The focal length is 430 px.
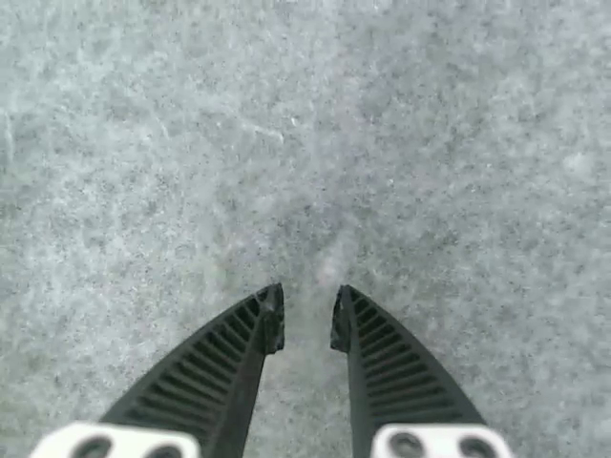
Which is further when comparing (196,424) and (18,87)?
(18,87)

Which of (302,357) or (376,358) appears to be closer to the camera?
(376,358)

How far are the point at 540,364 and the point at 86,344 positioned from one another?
155 millimetres

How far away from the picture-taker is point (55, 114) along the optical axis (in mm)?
169

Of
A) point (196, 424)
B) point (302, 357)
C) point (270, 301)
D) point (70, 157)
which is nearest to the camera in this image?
point (196, 424)

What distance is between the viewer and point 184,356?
0.317 ft

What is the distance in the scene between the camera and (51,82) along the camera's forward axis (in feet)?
0.561

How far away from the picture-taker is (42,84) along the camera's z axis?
0.562 ft

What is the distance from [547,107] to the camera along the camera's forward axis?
0.480 feet

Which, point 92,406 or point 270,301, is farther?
point 92,406

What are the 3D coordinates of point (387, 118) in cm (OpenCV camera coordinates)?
(3.0, -3.7, 15.3)

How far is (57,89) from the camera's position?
170 mm

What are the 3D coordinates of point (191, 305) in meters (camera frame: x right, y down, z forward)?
(-0.039, 0.029, 0.154)

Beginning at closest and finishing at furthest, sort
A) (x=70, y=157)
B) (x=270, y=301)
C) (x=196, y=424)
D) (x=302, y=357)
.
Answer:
1. (x=196, y=424)
2. (x=270, y=301)
3. (x=302, y=357)
4. (x=70, y=157)

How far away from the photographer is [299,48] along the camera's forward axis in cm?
16.0

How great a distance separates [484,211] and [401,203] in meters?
0.027

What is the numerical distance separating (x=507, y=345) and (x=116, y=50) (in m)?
0.176

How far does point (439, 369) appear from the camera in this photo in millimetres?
93

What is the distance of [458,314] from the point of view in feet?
0.467

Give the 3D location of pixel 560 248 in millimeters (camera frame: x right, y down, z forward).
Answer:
(84, 8, 141)

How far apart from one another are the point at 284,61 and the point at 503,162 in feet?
0.279

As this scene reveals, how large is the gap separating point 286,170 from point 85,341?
0.095 m

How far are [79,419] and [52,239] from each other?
0.066m
